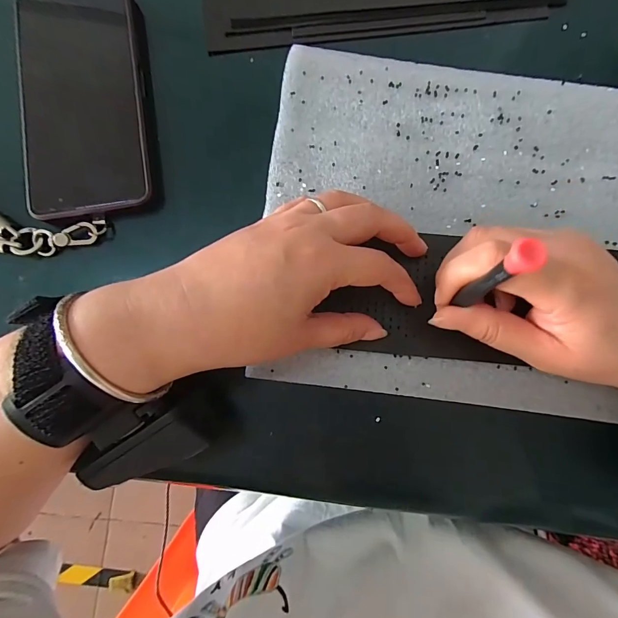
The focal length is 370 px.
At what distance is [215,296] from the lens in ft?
0.55

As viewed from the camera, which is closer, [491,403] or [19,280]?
[491,403]

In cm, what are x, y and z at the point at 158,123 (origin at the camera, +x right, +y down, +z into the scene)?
(-11.0, -13.8, 27.4)

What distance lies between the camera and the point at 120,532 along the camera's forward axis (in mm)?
958

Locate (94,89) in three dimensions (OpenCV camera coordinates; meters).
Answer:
(-0.141, -0.147, 0.249)

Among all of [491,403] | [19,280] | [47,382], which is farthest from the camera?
[19,280]

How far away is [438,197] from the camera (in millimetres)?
239

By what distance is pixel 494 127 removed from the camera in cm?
23.8

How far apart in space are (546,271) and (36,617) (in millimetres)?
307

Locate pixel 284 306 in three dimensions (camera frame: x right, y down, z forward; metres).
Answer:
(-0.011, -0.002, 0.172)

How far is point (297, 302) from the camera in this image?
0.17m

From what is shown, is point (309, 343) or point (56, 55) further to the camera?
point (56, 55)

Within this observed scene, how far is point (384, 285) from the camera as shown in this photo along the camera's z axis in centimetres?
20.4

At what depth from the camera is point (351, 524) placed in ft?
0.86

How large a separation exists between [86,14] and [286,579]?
38.8 cm

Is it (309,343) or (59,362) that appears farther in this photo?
(309,343)

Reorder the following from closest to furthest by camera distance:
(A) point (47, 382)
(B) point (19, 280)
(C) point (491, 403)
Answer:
(A) point (47, 382)
(C) point (491, 403)
(B) point (19, 280)

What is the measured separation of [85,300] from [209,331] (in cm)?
5.9

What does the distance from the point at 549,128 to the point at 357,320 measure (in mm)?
190

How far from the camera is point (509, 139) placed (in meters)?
0.24

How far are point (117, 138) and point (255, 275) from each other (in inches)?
6.32

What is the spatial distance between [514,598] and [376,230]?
0.703 feet

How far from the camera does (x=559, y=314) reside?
0.17 m
